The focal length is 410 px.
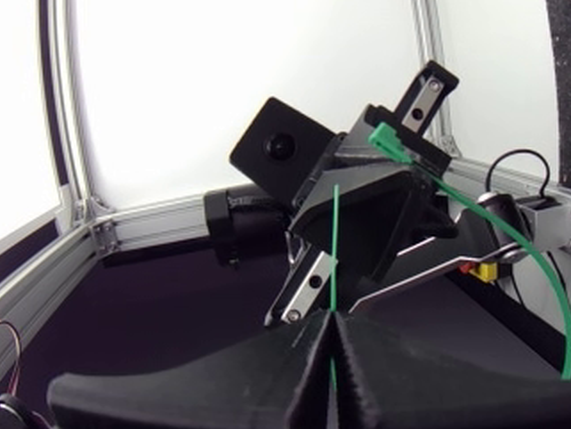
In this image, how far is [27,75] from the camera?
611mm

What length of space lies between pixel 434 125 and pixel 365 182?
2.370ft

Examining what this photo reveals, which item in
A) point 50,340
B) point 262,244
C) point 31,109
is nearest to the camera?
point 262,244

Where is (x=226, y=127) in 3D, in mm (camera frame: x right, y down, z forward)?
(-117, -170, 778)

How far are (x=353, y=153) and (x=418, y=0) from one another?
72.5cm

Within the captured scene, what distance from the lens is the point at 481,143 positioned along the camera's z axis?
26.23 inches

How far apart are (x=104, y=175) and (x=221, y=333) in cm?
172.3

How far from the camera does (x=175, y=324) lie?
2493mm

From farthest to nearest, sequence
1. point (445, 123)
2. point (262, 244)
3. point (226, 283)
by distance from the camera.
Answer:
point (226, 283) → point (445, 123) → point (262, 244)

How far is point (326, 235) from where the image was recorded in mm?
178

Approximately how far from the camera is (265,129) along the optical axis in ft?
0.71

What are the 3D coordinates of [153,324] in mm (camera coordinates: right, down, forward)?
(-882, 720, 2512)

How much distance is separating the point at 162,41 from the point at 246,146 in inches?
24.65

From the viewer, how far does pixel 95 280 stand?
2896 mm

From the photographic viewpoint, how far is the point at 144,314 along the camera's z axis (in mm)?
2671

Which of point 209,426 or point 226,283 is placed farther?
point 226,283

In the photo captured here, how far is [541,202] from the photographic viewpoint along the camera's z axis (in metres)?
0.45

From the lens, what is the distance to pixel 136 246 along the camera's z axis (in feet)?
2.55

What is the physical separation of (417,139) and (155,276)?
2987 millimetres

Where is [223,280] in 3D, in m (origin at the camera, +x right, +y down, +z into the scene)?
(-0.469, 0.488, 2.972)

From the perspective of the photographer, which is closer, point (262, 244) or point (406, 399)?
point (406, 399)

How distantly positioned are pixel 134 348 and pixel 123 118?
189.7 centimetres

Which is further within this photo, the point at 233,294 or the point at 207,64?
the point at 233,294
